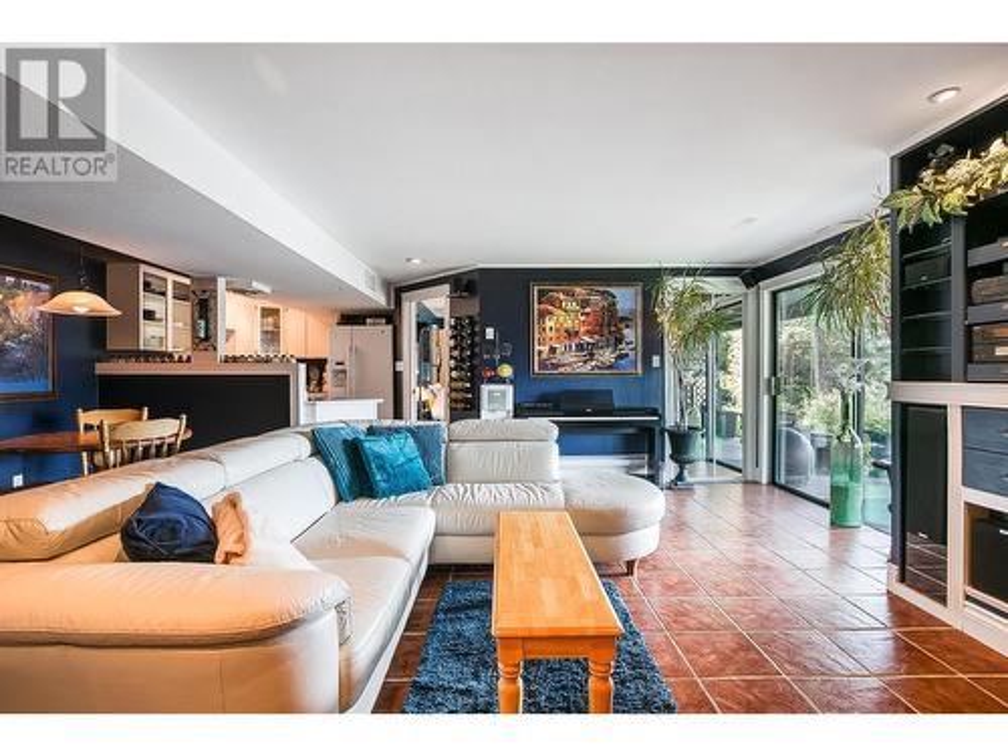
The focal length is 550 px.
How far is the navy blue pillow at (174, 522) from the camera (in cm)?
147.6
